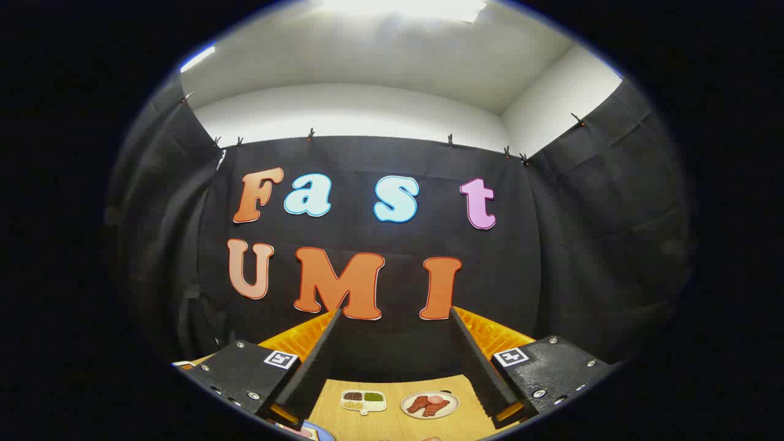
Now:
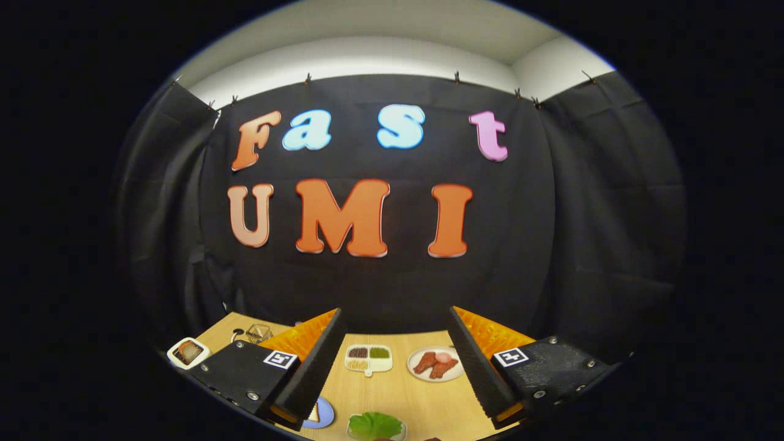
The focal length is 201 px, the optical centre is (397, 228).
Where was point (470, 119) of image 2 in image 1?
[461, 188]
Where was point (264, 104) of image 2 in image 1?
[268, 156]
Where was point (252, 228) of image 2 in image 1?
[251, 282]
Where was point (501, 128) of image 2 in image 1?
[490, 195]
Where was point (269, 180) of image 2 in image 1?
[269, 240]
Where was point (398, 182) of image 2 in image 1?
[392, 255]
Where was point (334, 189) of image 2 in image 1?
[332, 259]
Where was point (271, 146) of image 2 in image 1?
[272, 205]
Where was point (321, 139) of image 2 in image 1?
[321, 207]
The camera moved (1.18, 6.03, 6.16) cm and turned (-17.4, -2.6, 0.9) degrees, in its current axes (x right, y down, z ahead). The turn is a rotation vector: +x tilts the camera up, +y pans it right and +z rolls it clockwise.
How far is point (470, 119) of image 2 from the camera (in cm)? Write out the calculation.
Match in image 1: (461, 188)
Lens distortion: too large to triangulate
Depth ~ 67.4 cm
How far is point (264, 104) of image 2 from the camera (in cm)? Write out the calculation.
Match in image 1: (268, 156)
Lens distortion: too large to triangulate
Depth ~ 65.3 cm
